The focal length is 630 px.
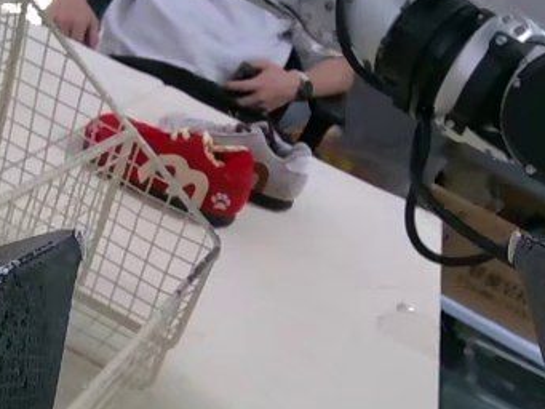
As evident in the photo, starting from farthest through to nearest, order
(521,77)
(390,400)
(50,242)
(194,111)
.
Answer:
(194,111) > (390,400) > (521,77) > (50,242)

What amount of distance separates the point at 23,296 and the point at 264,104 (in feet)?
3.481

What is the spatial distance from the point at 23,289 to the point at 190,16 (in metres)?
1.160

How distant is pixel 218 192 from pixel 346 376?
188 millimetres

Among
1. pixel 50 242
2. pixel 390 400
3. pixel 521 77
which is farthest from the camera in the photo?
pixel 390 400

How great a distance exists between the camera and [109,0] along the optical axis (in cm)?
124.6

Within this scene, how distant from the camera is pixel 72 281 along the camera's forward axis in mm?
94

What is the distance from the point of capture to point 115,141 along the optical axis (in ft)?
0.959

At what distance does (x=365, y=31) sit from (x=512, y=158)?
9.9 centimetres

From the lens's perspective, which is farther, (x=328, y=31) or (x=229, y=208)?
(x=229, y=208)

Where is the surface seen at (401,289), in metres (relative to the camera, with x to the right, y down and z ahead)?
(0.123, 0.081, 0.607)

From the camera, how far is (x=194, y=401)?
379 millimetres

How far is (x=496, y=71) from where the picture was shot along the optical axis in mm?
303

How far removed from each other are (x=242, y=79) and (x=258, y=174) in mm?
573

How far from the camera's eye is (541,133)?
11.29 inches

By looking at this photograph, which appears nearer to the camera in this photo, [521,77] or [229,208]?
[521,77]

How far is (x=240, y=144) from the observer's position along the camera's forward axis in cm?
61.7

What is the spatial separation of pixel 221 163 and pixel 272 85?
584mm

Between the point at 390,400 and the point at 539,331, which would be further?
the point at 390,400

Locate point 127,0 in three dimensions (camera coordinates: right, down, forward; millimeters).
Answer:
(-284, -398, 1214)

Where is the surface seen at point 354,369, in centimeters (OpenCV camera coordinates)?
(6.0, 12.3, 47.2)

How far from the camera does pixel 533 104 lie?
0.935ft

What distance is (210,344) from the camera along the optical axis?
427 mm
